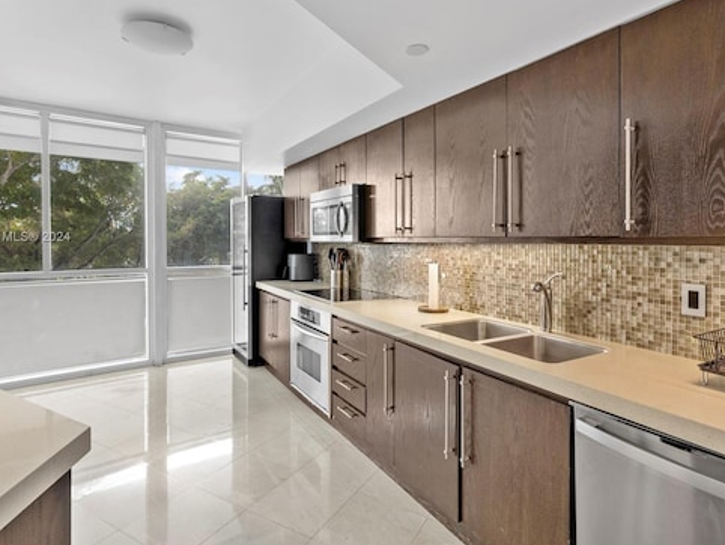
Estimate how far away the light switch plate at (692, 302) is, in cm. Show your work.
Edges: (693, 283), (693, 316)
Real span: about 13.2 cm
Apparent span = 316 - 283 = 33 px
Focal length: about 440 px
Distance = focal length * real span / apparent span = 440 * 13.2 / 33 = 176.0 cm
